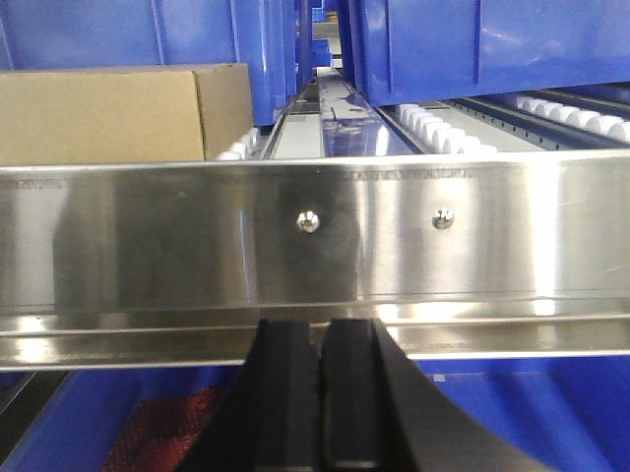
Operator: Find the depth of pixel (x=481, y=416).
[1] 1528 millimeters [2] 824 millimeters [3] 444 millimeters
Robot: 2
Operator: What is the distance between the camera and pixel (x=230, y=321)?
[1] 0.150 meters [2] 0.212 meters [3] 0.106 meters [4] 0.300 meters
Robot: 2
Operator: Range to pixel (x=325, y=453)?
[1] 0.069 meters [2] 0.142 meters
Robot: 1
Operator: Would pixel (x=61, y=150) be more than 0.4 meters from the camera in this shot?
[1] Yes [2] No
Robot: 2
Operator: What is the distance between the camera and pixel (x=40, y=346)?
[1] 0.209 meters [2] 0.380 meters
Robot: 1
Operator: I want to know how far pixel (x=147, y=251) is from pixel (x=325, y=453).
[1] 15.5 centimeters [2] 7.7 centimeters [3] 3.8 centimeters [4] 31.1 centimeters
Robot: 1
